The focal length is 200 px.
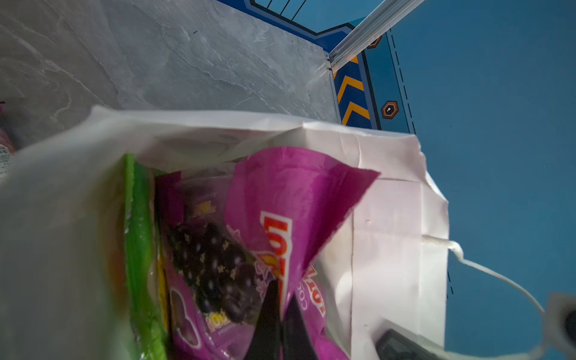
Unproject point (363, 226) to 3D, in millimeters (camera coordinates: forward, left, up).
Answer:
(138, -57, -32)

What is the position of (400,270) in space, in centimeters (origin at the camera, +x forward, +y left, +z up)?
(13.2, -7.9, -5.8)

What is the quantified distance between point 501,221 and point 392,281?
412 mm

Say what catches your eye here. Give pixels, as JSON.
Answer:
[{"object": "purple packet", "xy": [280, 193]}]

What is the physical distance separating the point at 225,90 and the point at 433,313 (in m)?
0.408

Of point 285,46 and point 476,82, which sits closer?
point 476,82

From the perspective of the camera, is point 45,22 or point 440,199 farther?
point 45,22

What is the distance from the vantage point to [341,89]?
2.145 ft

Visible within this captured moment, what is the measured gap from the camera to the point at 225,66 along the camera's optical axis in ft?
1.316

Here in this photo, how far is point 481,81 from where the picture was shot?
1.272 feet

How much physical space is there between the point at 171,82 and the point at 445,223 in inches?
15.57

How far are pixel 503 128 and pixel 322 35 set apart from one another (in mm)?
464

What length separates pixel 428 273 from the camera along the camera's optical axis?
12.7 centimetres

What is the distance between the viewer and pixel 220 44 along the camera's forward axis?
404 millimetres

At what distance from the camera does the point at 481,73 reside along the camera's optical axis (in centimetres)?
38.7

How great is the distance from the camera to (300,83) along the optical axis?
1.689 feet

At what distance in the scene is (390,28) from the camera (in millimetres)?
525

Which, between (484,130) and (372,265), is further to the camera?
(484,130)
